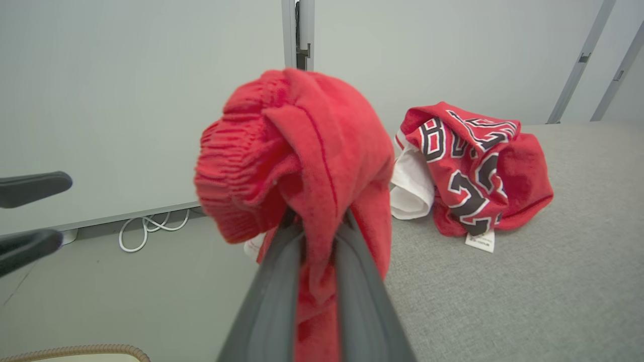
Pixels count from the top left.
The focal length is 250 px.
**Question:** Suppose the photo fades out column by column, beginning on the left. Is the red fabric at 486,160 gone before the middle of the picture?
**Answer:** No

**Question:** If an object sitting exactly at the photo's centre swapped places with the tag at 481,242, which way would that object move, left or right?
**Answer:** Right

